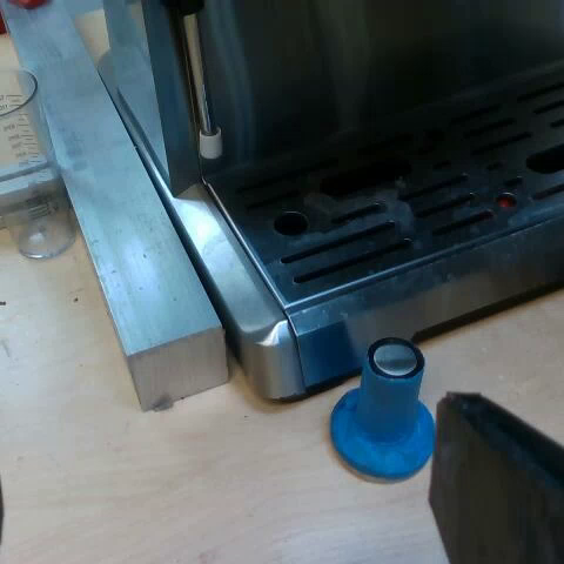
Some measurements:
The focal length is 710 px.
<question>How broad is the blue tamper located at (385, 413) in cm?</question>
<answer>~4.7 centimeters</answer>
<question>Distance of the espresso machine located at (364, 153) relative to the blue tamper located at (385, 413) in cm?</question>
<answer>~17.4 centimeters</answer>
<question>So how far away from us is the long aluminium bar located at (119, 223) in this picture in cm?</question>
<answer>~41.5 centimeters</answer>
